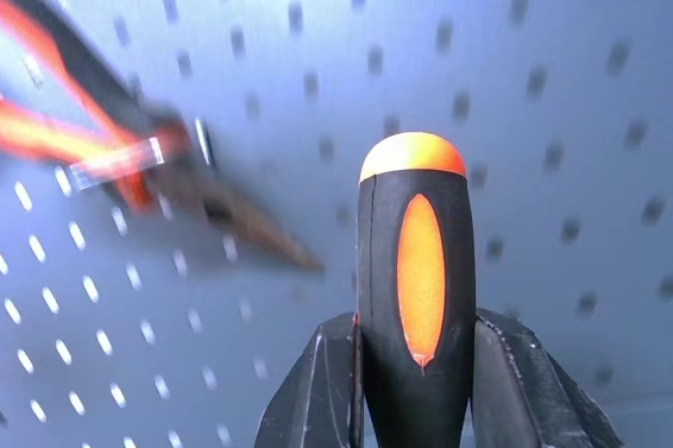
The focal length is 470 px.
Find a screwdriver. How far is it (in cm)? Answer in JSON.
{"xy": [419, 308], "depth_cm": 8.5}
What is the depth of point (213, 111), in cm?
15.9
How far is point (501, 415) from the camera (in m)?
0.074
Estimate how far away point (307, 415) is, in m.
0.068
